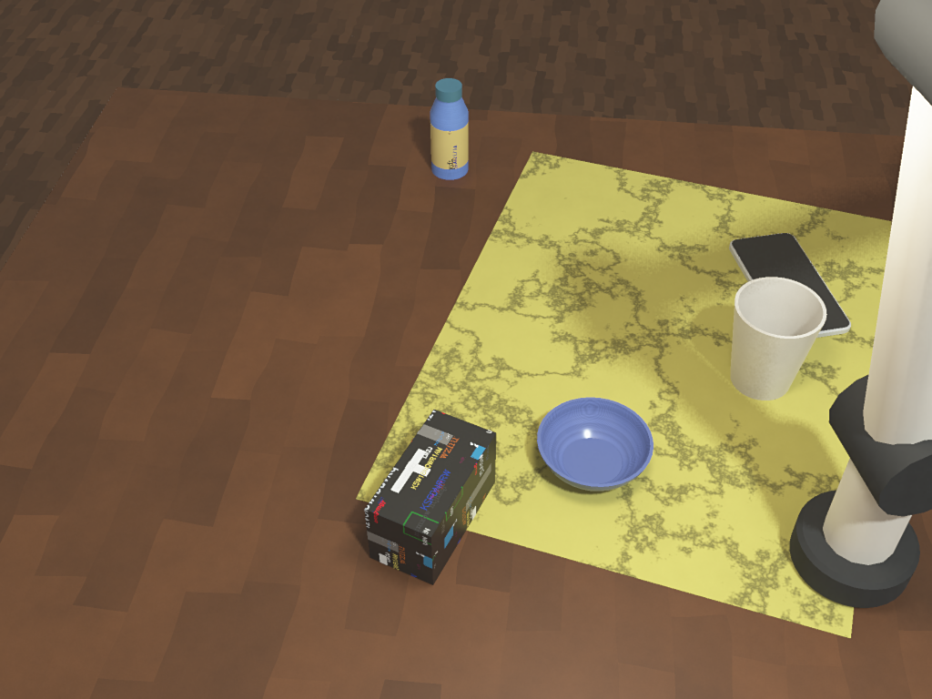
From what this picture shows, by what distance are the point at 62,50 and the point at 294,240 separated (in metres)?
1.911

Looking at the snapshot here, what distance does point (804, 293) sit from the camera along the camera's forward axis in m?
0.999

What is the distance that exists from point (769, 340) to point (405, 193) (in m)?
0.486

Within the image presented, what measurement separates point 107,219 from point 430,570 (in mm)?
613

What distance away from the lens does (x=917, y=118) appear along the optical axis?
22.57 inches

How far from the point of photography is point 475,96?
103.14 inches

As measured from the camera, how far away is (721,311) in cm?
111.3

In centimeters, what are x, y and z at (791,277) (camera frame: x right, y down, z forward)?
(34.5, -7.7, 113.9)

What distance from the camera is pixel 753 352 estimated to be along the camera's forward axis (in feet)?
3.218

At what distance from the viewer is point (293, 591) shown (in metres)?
0.880

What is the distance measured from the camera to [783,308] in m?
1.021

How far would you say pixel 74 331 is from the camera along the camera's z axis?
1094mm

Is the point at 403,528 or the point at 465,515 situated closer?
the point at 403,528

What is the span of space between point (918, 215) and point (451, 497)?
416 mm

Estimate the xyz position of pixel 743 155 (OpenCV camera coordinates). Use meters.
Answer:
(0.338, -0.237, 1.309)

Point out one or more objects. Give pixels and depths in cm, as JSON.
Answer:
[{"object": "bowl", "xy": [594, 443], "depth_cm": 98.4}, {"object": "box", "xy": [431, 496], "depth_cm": 86.0}]

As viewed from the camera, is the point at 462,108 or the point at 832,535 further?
the point at 462,108

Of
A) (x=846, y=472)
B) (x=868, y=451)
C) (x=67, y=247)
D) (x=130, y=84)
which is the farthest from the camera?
(x=130, y=84)
